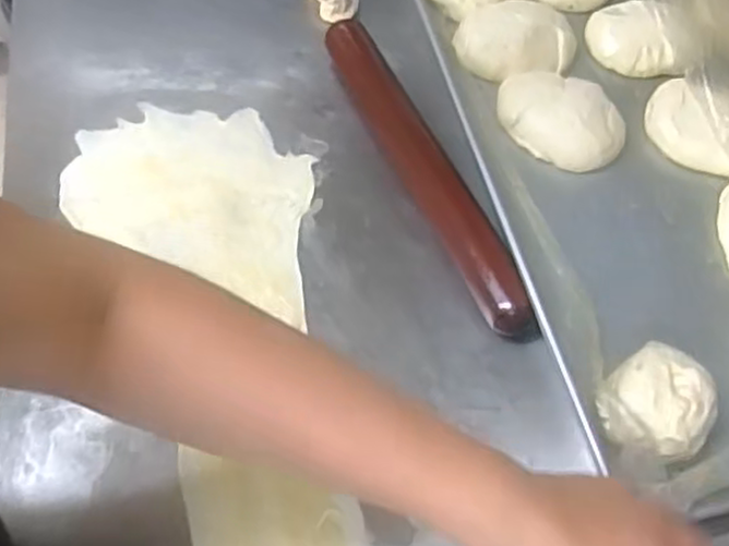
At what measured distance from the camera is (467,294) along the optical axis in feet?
1.951

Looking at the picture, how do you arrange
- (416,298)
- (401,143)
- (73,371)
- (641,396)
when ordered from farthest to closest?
(401,143)
(416,298)
(641,396)
(73,371)

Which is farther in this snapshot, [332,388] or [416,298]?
[416,298]

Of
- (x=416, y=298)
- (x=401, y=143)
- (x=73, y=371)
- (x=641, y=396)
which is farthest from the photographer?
(x=401, y=143)

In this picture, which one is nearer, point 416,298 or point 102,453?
point 102,453

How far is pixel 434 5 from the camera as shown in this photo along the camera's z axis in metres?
0.741

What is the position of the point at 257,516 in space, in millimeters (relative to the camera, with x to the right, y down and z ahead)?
(-69, 156, 522)

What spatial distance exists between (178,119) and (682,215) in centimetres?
44.1

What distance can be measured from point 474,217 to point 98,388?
1.148 feet

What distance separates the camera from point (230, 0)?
0.782 m

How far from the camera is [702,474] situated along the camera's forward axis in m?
0.504

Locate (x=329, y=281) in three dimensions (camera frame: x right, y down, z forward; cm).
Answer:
(-2.6, 0.6, 59.6)

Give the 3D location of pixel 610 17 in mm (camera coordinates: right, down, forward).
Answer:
(240, -249, 728)

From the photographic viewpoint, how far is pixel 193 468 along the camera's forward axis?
0.531 meters

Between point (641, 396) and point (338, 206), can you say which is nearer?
point (641, 396)

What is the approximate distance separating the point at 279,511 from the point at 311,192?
24.7cm

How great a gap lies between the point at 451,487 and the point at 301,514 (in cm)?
19.5

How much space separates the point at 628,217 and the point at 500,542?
1.226 ft

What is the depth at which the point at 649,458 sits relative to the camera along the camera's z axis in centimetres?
51.3

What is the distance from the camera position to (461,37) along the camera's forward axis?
70.8cm

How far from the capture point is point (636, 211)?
2.140 feet

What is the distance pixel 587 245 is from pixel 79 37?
22.90 inches

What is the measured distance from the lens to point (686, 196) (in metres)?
0.657
